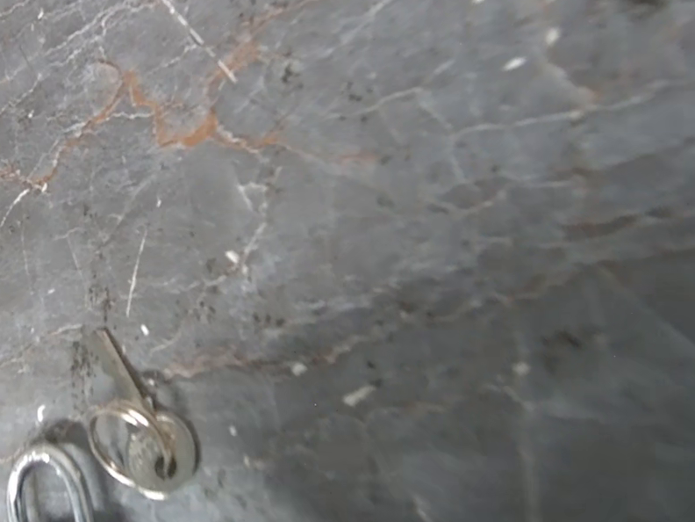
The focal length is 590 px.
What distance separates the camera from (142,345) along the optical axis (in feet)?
0.435

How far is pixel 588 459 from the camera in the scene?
11.3 centimetres

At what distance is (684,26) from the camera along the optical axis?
11.4 centimetres

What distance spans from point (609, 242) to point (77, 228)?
10.8cm

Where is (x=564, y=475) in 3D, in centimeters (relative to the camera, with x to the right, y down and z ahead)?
(3.0, 3.1, 11.3)

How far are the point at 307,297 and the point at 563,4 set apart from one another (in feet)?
0.207

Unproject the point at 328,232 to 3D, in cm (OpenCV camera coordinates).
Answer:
(-0.5, -0.5, 12.5)

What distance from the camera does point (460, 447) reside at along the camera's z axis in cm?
11.6

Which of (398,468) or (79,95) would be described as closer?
(398,468)

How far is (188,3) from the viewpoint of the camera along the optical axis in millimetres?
137

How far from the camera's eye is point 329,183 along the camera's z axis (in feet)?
0.411

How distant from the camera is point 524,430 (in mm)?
115

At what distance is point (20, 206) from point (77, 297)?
0.108ft

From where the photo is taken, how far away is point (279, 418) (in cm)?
12.4

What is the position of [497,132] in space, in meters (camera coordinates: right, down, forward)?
(0.023, -0.021, 0.119)

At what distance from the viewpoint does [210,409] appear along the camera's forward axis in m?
0.127

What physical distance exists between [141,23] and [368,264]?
0.260 ft

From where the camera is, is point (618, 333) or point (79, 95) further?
point (79, 95)

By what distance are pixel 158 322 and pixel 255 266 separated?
0.088ft

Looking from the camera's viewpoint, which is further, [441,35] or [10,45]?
[10,45]

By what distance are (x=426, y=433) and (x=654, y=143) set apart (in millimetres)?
55
